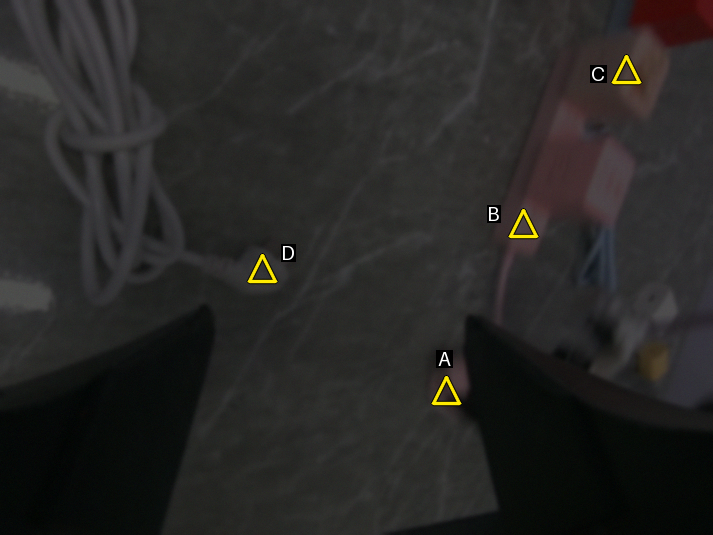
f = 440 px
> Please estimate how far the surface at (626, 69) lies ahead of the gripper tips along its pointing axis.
286 millimetres
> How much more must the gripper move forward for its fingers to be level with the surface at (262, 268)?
102 millimetres
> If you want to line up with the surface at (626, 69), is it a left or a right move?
right
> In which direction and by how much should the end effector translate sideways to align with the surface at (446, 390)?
right: 92 millimetres
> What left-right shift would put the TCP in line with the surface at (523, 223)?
right: 169 millimetres
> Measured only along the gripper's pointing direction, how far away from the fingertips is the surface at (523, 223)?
228 millimetres
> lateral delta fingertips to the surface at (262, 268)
left: 56 millimetres
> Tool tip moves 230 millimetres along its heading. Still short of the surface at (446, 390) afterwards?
no
